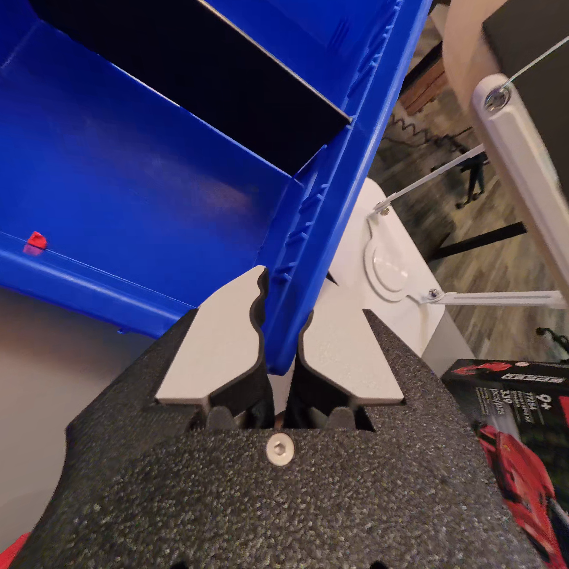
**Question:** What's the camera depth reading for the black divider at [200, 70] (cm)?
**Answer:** 13.5 centimeters

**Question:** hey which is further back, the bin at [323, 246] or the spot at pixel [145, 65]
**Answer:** the spot at pixel [145, 65]

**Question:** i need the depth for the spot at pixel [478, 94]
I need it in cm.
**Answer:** 14.3 centimeters

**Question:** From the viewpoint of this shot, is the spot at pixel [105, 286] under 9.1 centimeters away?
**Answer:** no

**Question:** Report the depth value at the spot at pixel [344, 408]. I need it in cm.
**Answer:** 6.1 centimeters

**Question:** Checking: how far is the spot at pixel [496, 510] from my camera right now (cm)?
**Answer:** 4.5 centimeters

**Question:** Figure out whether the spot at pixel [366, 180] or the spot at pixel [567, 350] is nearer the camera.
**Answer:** the spot at pixel [366, 180]

